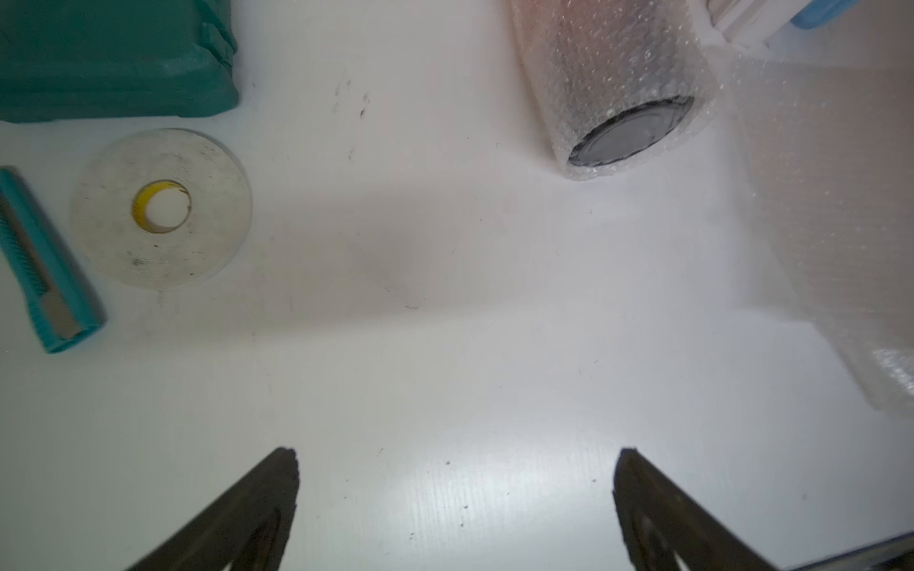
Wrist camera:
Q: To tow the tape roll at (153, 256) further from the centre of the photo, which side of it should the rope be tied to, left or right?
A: Left.
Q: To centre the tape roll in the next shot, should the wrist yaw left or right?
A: Left.
